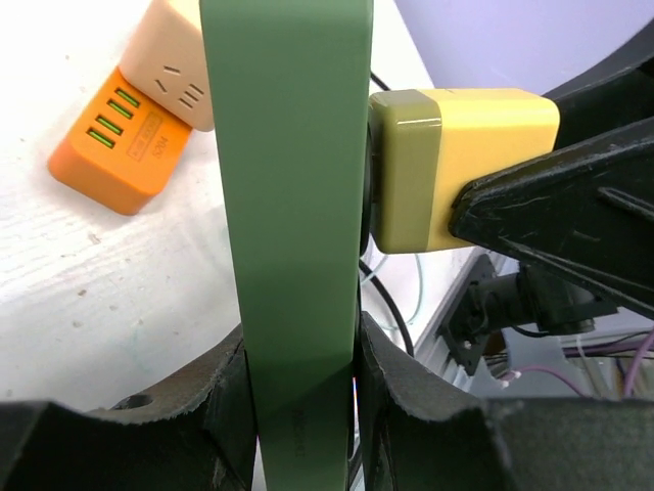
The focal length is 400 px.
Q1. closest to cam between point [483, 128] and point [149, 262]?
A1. point [483, 128]

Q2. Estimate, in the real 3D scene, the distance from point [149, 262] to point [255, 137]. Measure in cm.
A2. roughly 17.8 cm

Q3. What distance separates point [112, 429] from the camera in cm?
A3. roughly 4.1 cm

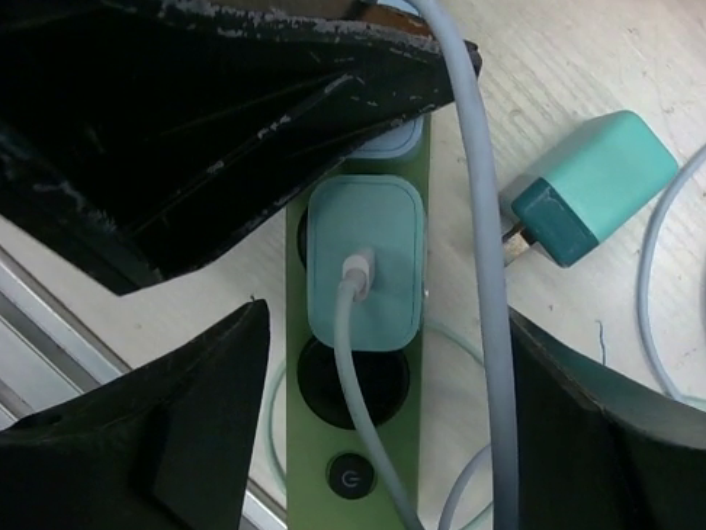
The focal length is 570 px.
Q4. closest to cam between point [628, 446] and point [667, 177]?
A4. point [628, 446]

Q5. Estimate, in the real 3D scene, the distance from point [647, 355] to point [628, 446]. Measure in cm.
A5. roughly 16.6 cm

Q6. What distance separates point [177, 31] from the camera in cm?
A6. roughly 7.0 cm

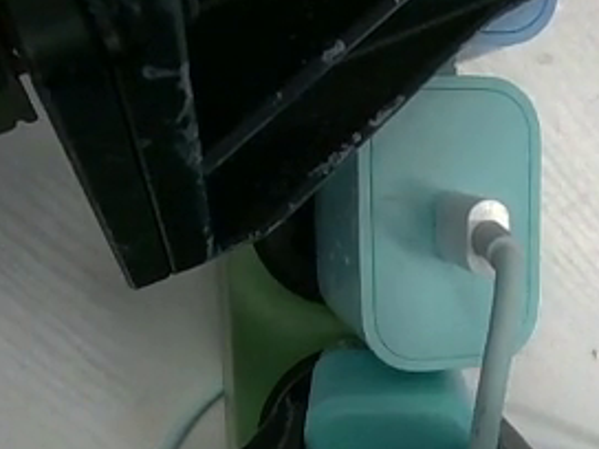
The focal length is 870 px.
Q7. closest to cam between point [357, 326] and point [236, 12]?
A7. point [236, 12]

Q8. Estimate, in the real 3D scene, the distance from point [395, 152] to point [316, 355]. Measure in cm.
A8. roughly 5.4 cm

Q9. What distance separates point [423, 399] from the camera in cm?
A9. roughly 12.0 cm

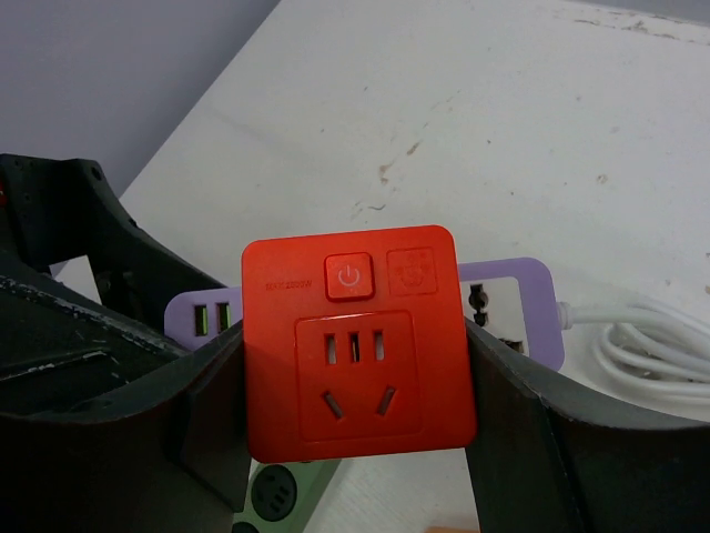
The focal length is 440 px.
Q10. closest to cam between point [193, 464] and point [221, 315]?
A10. point [193, 464]

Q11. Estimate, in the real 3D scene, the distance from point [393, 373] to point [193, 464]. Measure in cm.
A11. roughly 5.1 cm

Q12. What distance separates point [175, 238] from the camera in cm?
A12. roughly 47.8 cm

